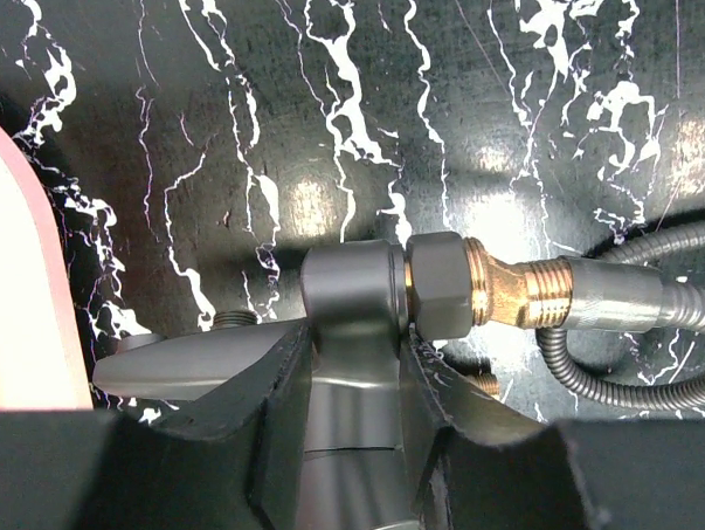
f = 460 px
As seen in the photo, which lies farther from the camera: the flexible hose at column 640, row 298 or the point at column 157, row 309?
point at column 157, row 309
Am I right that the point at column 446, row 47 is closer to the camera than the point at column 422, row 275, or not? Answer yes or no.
no
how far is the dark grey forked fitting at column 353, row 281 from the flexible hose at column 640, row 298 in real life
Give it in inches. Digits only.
3.2
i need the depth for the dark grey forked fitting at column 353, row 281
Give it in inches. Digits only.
4.9
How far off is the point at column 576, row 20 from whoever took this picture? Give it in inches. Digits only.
8.2
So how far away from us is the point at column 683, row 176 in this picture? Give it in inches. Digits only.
8.8
